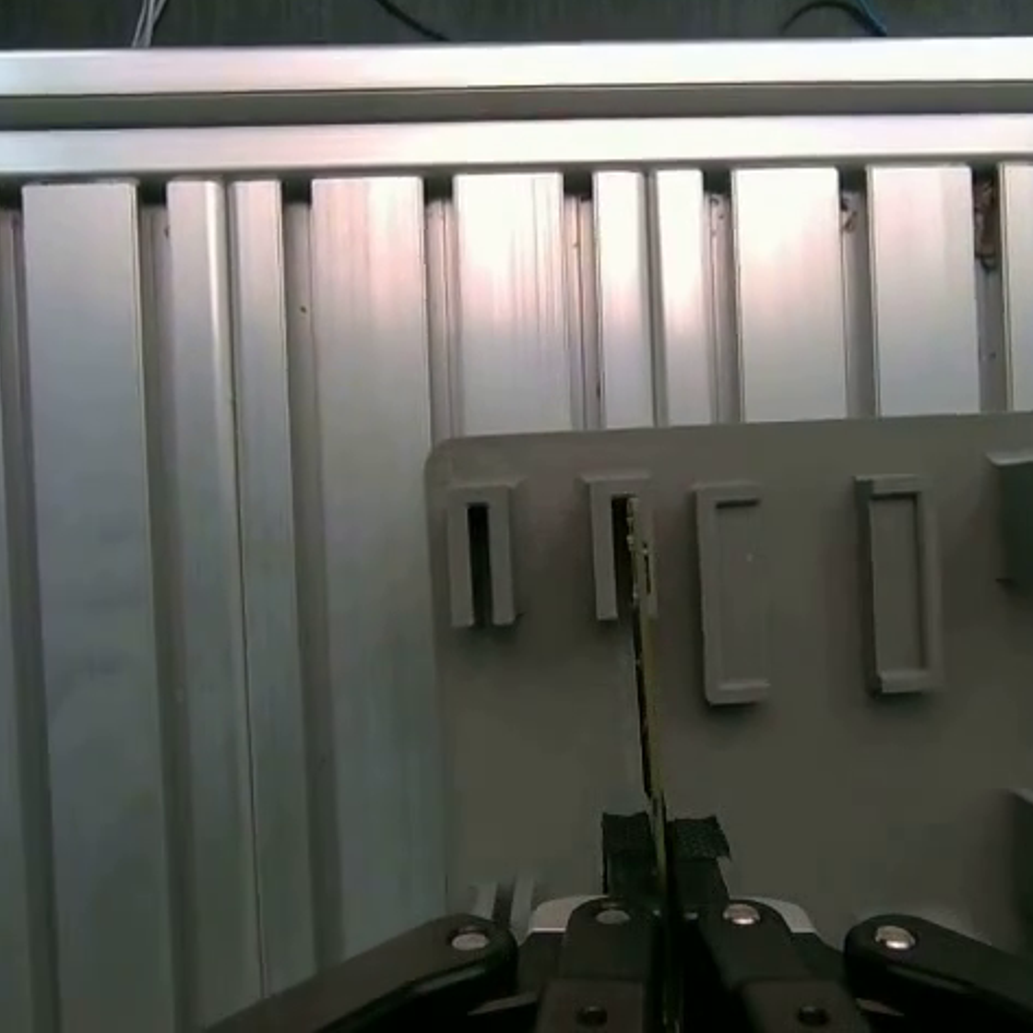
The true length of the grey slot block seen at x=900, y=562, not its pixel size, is 5.8 centimeters.
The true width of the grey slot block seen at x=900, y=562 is 2.1 centimeters.
